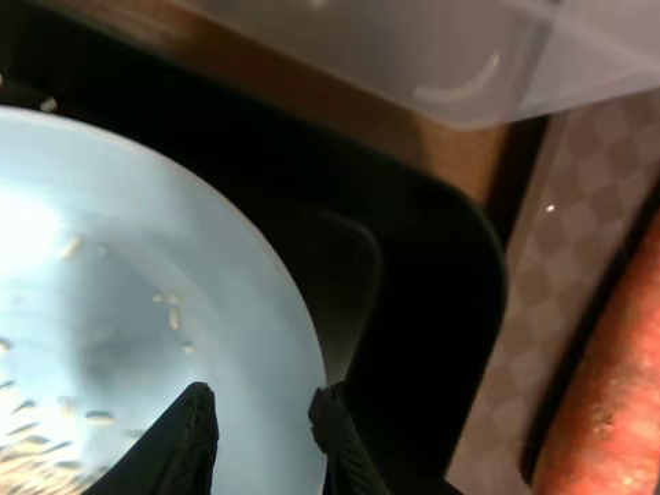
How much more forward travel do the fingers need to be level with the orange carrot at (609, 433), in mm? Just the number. 23
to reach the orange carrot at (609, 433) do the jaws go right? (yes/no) yes
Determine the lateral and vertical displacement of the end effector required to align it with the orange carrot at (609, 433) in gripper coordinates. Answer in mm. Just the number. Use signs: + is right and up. (102, -34)
